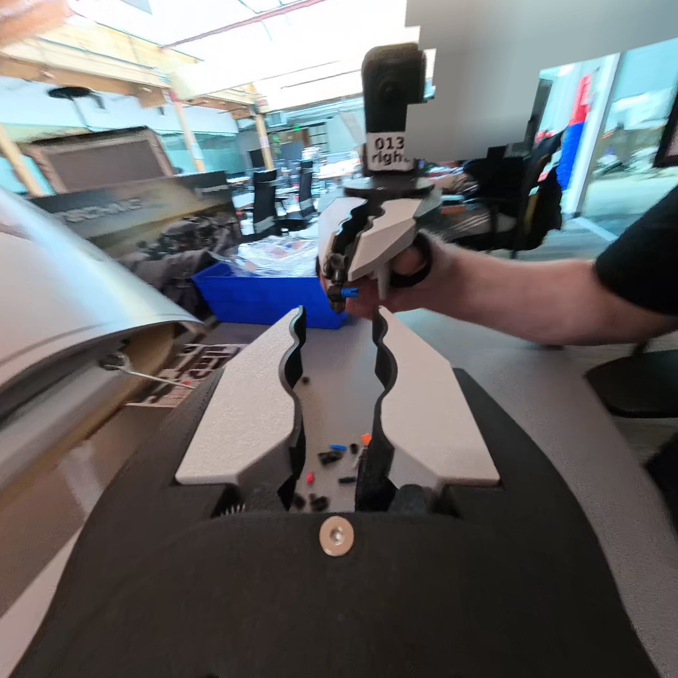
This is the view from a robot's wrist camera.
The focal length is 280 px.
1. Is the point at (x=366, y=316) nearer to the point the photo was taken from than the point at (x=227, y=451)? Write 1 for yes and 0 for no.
0
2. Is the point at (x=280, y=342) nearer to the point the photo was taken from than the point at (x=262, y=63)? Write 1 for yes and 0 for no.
1
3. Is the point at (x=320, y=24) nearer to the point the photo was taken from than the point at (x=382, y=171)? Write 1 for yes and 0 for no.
0
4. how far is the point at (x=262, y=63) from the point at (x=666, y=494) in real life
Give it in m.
approx. 6.938 m
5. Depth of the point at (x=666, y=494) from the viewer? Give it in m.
approx. 0.226 m
